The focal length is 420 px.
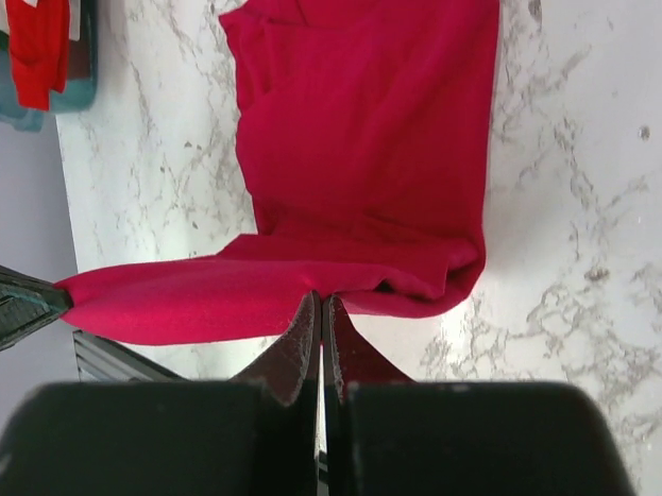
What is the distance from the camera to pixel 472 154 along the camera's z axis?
10.83 inches

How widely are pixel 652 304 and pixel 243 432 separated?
281 mm

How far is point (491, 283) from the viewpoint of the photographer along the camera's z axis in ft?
0.95

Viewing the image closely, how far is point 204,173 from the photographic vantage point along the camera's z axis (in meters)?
0.46

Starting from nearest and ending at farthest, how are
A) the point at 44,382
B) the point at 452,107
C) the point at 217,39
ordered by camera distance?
the point at 452,107 < the point at 217,39 < the point at 44,382

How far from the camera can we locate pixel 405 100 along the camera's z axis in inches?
11.07

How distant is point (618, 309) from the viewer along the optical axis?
248 mm

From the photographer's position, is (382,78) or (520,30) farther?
(382,78)

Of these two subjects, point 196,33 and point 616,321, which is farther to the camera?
point 196,33

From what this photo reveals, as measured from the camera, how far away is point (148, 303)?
0.23 meters

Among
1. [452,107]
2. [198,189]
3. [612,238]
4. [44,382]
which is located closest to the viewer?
[612,238]

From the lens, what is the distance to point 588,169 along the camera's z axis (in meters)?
0.24

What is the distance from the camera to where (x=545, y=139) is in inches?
10.00

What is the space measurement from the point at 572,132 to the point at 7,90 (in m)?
0.74

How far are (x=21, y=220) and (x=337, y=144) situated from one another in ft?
2.05

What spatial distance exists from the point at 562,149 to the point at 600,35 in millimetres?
63

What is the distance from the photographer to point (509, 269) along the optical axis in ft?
0.92

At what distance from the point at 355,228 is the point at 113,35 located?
42.5 centimetres

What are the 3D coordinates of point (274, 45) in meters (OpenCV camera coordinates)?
(-0.047, -0.169, 0.343)

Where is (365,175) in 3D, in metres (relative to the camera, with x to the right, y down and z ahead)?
(0.026, -0.056, 0.320)

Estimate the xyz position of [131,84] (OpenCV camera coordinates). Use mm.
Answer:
(-248, -203, 510)

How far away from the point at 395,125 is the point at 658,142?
5.97 inches
